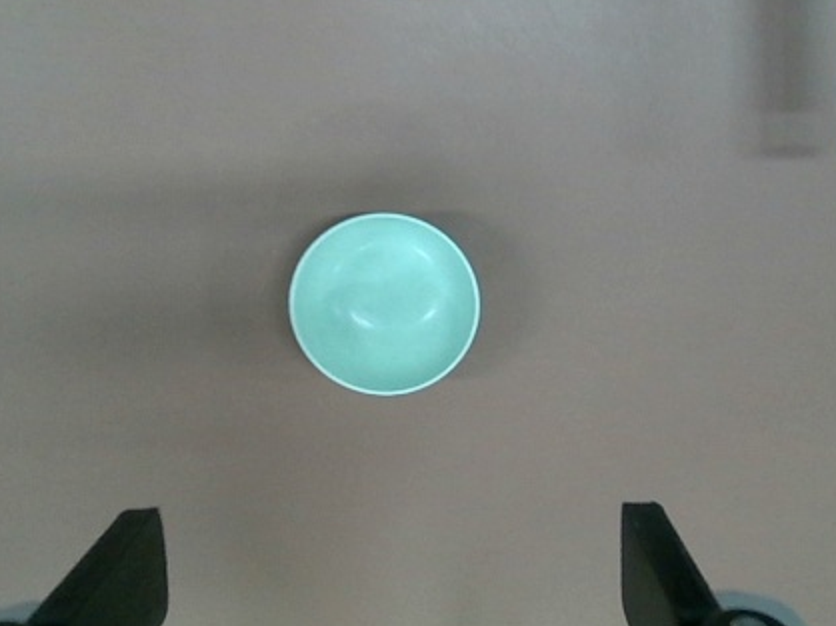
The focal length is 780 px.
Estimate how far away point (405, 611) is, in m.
0.646
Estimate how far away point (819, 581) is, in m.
0.642
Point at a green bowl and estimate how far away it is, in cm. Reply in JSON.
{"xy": [385, 293], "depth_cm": 58.4}
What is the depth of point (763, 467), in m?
0.621
